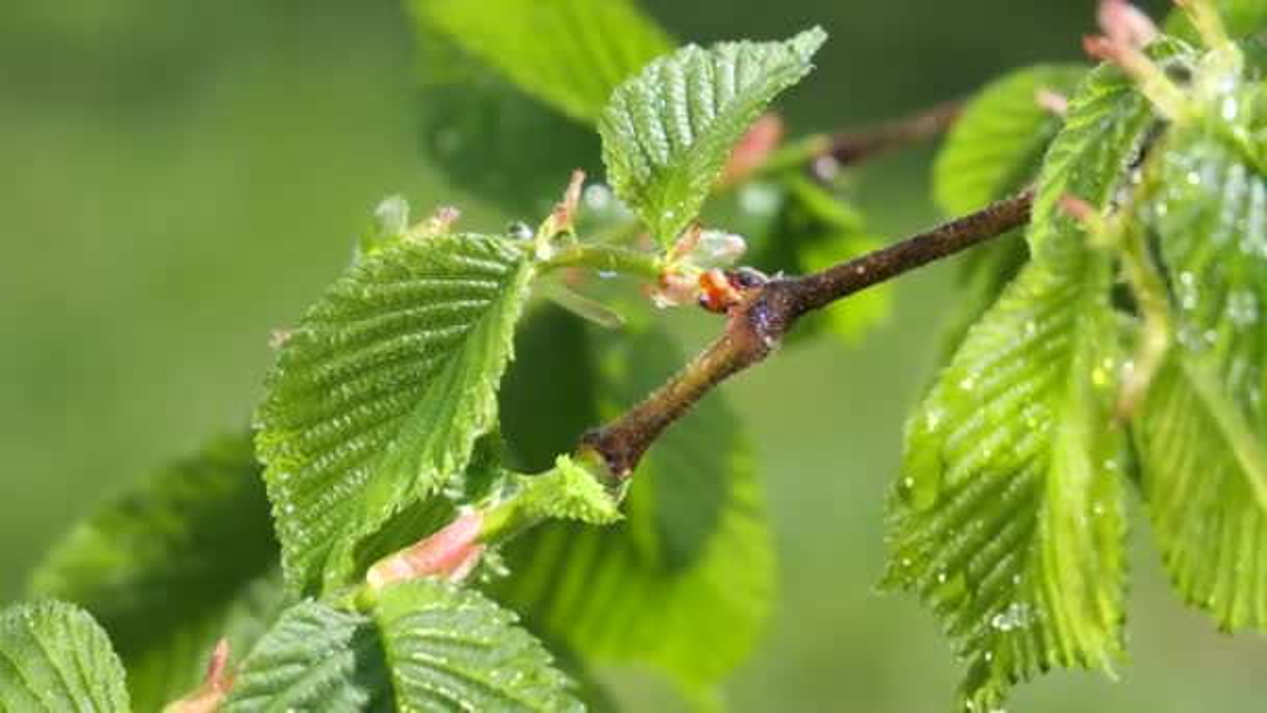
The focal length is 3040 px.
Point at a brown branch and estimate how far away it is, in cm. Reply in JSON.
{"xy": [778, 317], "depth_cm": 19.5}
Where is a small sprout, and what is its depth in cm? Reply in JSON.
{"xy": [434, 555], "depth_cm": 19.1}
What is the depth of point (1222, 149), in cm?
18.2
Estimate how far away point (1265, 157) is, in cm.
18.2
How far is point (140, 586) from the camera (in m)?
0.287
